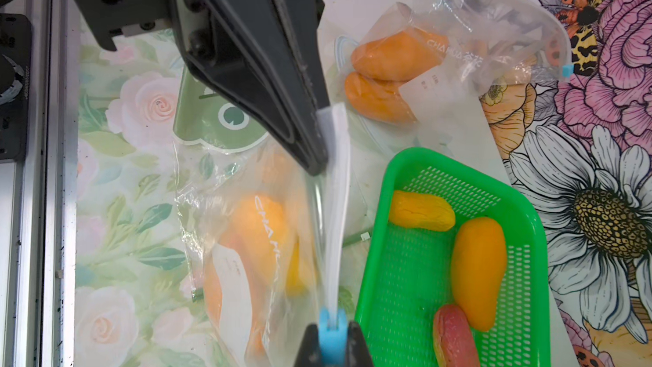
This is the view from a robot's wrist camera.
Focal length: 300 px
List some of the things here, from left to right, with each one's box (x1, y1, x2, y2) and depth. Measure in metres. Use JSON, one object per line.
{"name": "yellow mango", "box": [344, 72, 416, 124], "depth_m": 0.479}
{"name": "yellow mango", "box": [351, 27, 449, 81], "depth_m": 0.433}
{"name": "yellow mango", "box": [389, 191, 456, 232], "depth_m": 0.437}
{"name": "yellow mango", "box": [450, 218, 507, 332], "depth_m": 0.422}

